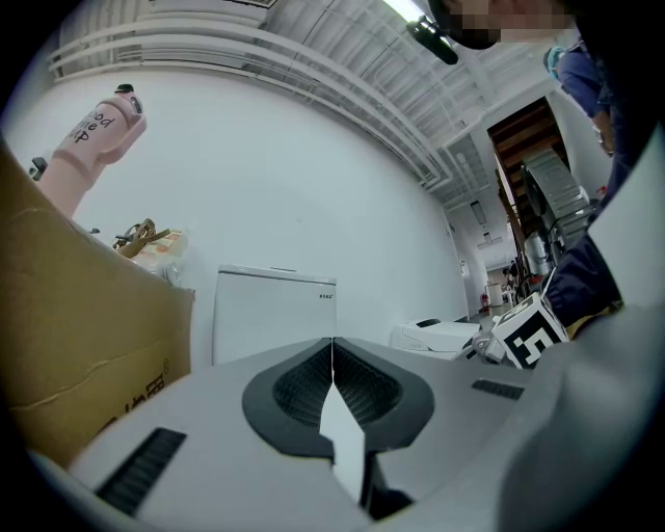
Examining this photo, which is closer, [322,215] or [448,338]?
[448,338]

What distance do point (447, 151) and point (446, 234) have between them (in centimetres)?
132.5

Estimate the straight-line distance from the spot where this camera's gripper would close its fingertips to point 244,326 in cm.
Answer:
33.8

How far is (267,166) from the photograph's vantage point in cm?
75.3

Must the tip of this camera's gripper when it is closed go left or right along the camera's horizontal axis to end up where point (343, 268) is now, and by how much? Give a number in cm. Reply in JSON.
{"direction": "right", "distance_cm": 5.2}

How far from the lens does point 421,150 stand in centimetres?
181.4

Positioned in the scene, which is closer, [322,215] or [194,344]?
[194,344]

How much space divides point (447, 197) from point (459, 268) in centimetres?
150.3

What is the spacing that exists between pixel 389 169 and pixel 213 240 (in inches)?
75.49

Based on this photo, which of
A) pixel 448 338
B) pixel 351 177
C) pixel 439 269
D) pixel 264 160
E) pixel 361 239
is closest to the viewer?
pixel 448 338

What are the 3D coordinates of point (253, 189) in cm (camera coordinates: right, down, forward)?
(-38.8, -36.8, 67.4)

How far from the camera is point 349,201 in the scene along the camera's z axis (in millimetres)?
1055

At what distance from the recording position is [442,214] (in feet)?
8.096

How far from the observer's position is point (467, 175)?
2037 mm

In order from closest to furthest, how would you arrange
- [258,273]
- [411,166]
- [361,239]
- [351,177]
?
1. [258,273]
2. [361,239]
3. [351,177]
4. [411,166]

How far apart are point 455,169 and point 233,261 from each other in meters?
3.293

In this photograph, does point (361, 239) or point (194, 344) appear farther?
point (361, 239)

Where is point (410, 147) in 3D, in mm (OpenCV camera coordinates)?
(1099, -1658, 1761)

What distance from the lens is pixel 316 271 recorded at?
2.490 feet

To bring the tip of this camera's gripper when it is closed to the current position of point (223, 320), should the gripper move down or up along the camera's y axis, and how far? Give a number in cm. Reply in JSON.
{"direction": "down", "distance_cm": 8.1}

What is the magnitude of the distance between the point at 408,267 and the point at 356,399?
134.7 centimetres

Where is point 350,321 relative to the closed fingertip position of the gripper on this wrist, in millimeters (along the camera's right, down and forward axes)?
(87, 247, 685)

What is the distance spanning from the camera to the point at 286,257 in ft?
2.261

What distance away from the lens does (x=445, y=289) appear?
1.640 metres

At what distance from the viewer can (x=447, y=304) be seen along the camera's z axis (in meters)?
1.581

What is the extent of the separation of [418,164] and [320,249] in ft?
7.999

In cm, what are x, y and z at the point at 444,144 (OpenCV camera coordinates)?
(159.5, -171.9, 163.0)
